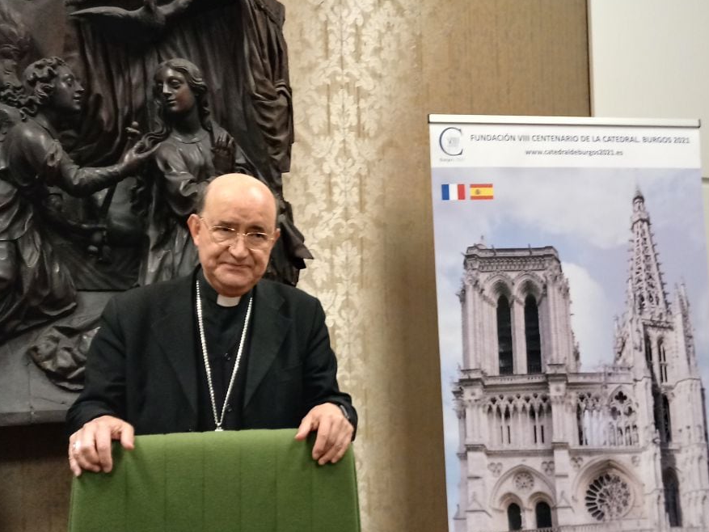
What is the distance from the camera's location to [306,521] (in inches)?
60.1

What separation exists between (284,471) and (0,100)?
5.19ft

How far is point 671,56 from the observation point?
11.9 feet

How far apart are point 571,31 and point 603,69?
217 mm

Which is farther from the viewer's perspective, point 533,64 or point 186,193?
point 533,64

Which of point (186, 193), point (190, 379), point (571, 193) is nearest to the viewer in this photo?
point (190, 379)

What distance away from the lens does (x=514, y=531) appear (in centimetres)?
268

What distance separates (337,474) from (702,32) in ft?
10.0

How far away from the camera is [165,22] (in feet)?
8.35

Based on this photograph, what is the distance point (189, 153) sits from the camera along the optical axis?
252 cm

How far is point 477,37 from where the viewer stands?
3310 millimetres

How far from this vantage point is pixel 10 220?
240 cm

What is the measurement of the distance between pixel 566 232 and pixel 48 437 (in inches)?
75.3

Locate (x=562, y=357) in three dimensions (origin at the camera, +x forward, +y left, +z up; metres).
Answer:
(2.80, -0.72, -0.32)

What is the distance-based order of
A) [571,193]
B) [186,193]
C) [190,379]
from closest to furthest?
1. [190,379]
2. [186,193]
3. [571,193]

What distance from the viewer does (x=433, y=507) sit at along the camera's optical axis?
3.11m

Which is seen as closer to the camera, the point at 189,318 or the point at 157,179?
the point at 189,318

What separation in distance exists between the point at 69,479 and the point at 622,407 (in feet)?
6.23

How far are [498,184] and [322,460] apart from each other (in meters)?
1.56

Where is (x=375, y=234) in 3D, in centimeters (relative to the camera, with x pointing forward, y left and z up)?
(315, -8, 13)

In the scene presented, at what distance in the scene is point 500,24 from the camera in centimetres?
334

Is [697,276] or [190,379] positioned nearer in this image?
[190,379]

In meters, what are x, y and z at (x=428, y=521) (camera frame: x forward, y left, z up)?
(3.10, -0.29, -0.99)
